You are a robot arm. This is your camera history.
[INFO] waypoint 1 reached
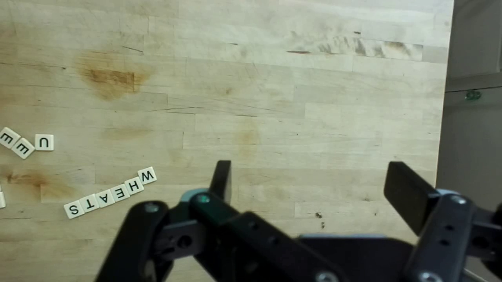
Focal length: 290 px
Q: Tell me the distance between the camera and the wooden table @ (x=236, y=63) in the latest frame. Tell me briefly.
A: Depth: 14.9 in.
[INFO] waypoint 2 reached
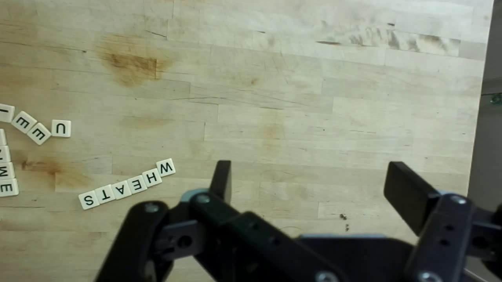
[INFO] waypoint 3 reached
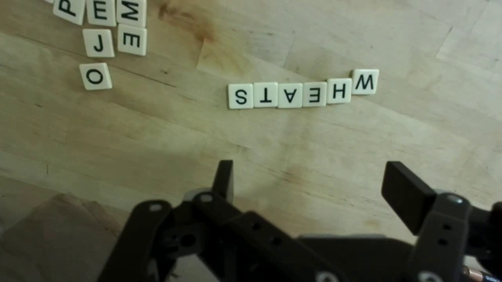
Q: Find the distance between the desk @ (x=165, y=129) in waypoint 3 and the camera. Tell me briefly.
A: Depth: 8.9 in.
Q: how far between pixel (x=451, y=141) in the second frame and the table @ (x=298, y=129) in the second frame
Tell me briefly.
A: Looks like 9.0 in.
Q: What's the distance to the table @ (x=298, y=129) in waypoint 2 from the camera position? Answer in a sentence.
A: It's about 14.7 in away.
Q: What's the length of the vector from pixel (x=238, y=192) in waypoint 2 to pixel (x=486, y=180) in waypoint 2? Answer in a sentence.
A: They're about 32.6 in apart.
